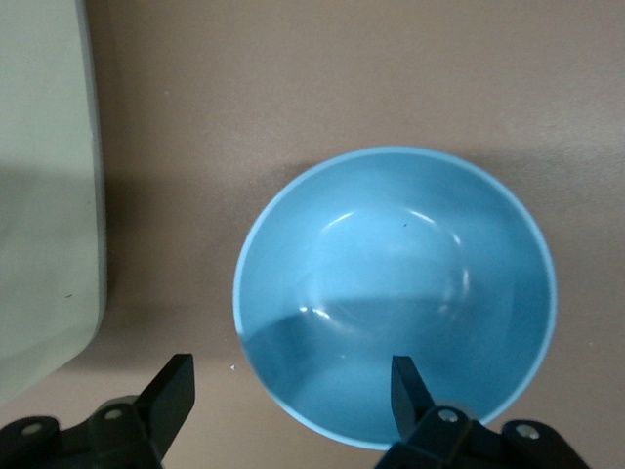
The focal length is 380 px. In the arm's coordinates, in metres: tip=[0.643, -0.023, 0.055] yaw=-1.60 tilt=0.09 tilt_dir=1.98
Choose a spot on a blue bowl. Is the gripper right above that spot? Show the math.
Blue bowl: pixel (392, 251)
Spot straight below the gripper: (300, 352)
Gap right in the picture ≈ 0.049 m
Gap up in the picture ≈ 0.048 m
Picture right, in the arm's axes = (cos(yaw), sin(yaw)) = (cos(-1.60), sin(-1.60)) = (-0.029, -1.000)
Picture up, in the arm's axes = (-sin(yaw), cos(yaw)) = (1.000, -0.029)
Move = gap right · picture right + gap up · picture up = 0.049 · (-0.029, -1.000) + 0.048 · (1.000, -0.029) = (0.047, -0.050) m
Target = tip + move = (0.643, -0.023) + (0.047, -0.050) = (0.690, -0.073) m
Length of the move = √(0.047² + (-0.050)²) = 0.069 m
Lined up (within 0.02 m)? 0.069 ≥ 0.02, so no
